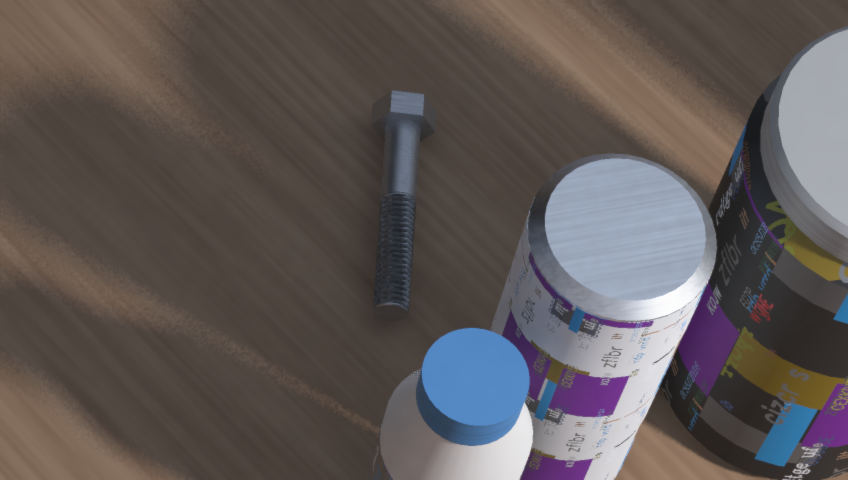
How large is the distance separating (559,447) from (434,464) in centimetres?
6.1

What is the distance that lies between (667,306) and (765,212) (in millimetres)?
45

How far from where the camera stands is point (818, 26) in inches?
36.99

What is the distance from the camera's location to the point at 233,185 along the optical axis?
87.6 cm

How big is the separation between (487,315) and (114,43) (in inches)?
6.22

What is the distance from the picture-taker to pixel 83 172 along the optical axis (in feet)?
2.859

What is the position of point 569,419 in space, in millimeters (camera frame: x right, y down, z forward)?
(42, 52, 775)

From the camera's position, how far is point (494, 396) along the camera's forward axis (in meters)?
0.729

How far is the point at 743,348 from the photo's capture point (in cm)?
79.1

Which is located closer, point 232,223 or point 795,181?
point 795,181

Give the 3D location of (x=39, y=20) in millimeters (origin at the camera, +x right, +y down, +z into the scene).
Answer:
(-130, -74, 898)

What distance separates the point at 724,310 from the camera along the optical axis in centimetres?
78.9

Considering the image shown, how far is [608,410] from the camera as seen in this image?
0.770 meters

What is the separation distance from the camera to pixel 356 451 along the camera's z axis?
83.5 centimetres

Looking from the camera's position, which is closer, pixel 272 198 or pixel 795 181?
pixel 795 181

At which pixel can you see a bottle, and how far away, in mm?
[458, 414], 725 mm

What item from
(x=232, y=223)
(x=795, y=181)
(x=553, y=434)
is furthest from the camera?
(x=232, y=223)

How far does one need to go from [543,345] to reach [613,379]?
23 mm
